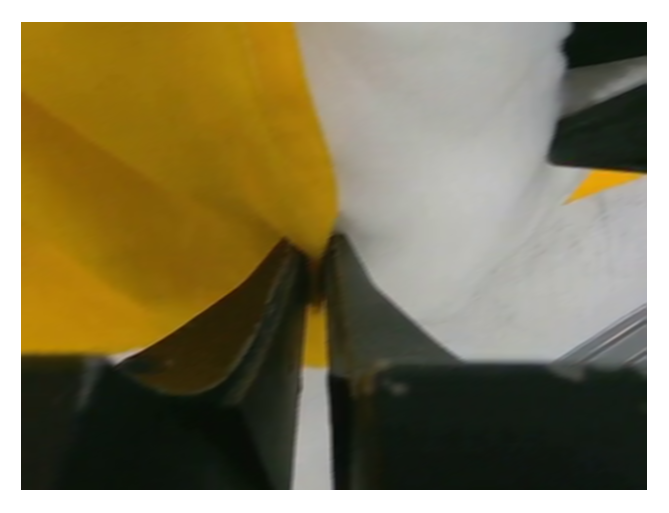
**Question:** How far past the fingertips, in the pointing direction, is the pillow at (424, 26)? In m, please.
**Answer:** 0.028 meters

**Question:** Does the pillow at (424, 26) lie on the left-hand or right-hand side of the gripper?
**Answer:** right

